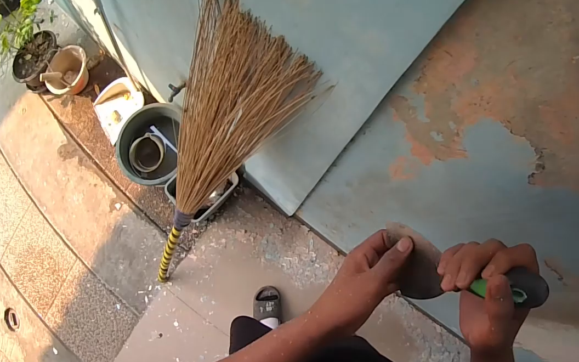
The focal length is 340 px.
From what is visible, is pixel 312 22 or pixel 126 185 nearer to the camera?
pixel 312 22

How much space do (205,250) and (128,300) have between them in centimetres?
43.4

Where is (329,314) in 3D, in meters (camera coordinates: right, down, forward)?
(0.038, 0.140, 0.333)

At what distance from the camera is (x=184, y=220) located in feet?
3.122

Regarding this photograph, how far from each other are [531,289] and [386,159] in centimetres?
37.2

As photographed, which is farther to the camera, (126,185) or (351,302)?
(126,185)

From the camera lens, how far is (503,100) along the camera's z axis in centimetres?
27.5

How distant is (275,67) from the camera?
46.3cm

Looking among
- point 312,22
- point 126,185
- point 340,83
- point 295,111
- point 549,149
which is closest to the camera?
point 549,149

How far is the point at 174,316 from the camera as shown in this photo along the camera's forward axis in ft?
4.316

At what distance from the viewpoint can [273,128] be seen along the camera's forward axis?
1.849ft

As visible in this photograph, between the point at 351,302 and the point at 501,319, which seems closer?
the point at 501,319

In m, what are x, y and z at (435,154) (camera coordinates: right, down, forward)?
(0.200, -0.037, 0.434)

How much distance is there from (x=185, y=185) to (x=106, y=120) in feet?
3.309

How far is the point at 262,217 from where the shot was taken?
1458mm

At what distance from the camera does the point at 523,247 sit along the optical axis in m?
0.213

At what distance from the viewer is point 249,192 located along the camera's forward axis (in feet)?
4.845

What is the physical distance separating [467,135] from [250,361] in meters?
0.368

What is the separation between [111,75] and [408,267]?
1.705m

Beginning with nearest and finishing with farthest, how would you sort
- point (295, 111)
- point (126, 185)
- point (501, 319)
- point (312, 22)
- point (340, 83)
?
point (501, 319) < point (312, 22) < point (340, 83) < point (295, 111) < point (126, 185)

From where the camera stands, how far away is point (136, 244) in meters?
1.375

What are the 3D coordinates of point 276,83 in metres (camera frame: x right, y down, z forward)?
(-0.021, -0.141, 0.481)

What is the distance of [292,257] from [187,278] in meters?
0.469
